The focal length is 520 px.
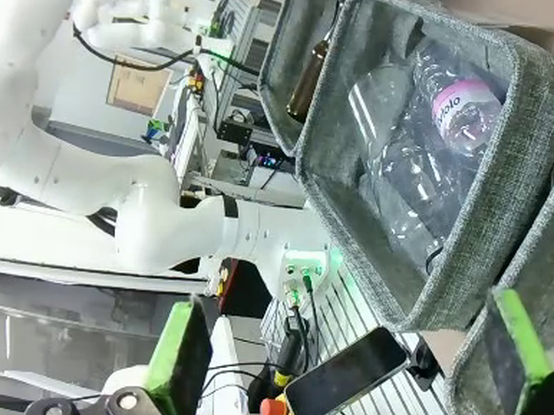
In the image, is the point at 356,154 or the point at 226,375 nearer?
the point at 356,154

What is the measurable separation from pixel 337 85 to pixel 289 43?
32.7 centimetres

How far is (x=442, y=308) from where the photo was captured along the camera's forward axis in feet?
1.122

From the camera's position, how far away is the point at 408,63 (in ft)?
1.739

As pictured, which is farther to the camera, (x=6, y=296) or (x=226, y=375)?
(x=6, y=296)

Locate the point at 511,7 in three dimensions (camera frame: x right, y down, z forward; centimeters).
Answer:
(21.2, -18.1, 41.6)

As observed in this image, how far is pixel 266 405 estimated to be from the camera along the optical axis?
35.24 inches

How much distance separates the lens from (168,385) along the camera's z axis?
0.342 ft

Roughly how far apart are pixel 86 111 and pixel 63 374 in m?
3.101

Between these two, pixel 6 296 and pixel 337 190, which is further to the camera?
pixel 6 296

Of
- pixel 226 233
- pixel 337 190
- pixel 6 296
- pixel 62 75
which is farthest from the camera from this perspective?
pixel 62 75

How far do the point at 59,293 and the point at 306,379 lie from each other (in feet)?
10.206

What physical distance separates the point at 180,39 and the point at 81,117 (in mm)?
3360

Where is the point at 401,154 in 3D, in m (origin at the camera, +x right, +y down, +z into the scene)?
(0.131, -0.056, 0.538)

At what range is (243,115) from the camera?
231.6 centimetres

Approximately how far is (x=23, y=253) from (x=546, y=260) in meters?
3.430

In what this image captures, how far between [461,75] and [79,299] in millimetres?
3395

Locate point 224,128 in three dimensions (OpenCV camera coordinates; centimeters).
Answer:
(-23.9, -35.3, 232.3)

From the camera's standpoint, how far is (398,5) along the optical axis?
399 mm

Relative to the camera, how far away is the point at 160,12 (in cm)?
237.9

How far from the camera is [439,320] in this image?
0.350 m

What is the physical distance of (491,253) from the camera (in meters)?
0.324

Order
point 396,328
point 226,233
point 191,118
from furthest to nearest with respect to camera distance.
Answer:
point 191,118 → point 226,233 → point 396,328
